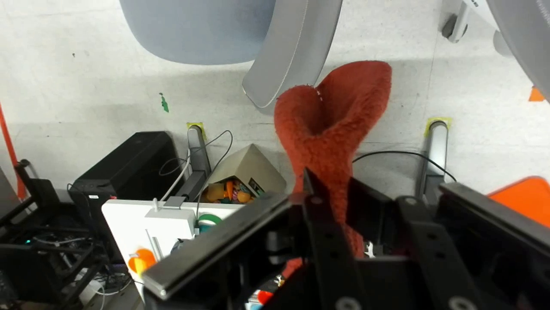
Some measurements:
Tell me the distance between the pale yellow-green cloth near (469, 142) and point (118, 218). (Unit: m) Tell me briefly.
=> I can't see the pale yellow-green cloth here.
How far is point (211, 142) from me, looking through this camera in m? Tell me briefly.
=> Looking through the camera, point (211, 142) is about 1.54 m away.
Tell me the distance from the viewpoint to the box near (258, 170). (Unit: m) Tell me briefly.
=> Relative to the camera, the box near (258, 170) sits at a depth of 1.41 m.
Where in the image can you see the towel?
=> (320, 149)
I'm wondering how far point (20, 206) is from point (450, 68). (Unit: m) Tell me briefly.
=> The 3D distance between point (450, 68) and point (20, 206) comes to 2.34 m.
